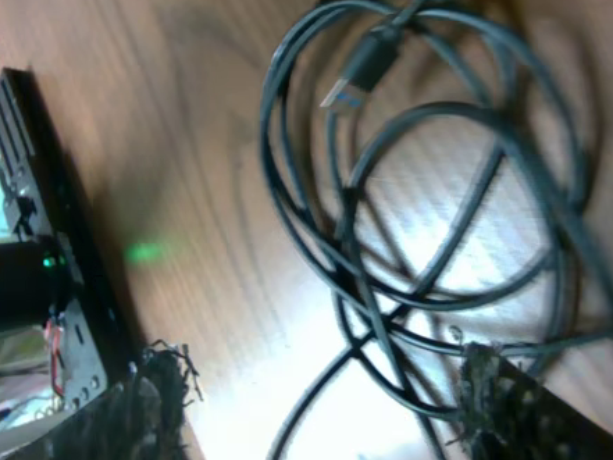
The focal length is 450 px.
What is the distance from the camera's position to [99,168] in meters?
0.339

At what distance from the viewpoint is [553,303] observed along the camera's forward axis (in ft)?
0.489

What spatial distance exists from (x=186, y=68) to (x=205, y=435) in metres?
0.222

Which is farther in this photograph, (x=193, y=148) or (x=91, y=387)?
(x=91, y=387)

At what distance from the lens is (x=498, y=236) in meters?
0.160

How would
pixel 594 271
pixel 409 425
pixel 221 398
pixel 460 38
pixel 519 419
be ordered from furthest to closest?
pixel 221 398 → pixel 409 425 → pixel 460 38 → pixel 594 271 → pixel 519 419

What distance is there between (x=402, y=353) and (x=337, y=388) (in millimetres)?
41

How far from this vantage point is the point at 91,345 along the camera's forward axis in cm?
30.5

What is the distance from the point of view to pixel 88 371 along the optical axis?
1.009 feet

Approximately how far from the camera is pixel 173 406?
0.295ft

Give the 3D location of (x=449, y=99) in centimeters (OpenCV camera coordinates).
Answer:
(5.4, -4.9, 16.8)

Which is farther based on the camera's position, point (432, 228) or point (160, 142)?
point (160, 142)

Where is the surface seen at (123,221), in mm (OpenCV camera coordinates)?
(-130, -6, 322)

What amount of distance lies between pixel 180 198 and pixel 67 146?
0.525 feet

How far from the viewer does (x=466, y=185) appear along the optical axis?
16.6cm

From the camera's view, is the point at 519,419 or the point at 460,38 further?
the point at 460,38

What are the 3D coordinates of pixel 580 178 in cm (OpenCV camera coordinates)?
(8.7, -1.6, 14.1)

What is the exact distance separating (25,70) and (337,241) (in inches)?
14.89

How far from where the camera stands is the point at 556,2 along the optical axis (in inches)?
5.66

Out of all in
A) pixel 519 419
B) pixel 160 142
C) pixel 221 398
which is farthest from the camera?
pixel 160 142

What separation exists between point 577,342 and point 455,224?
2.19 inches

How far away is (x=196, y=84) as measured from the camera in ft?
0.856
